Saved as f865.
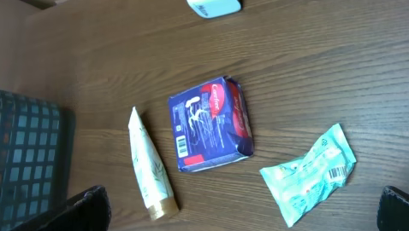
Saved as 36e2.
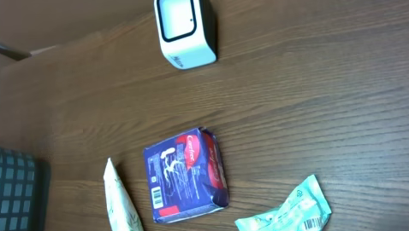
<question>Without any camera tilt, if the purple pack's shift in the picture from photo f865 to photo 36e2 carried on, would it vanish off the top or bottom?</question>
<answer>Bottom.</answer>
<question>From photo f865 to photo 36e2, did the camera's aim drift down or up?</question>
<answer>Up.</answer>
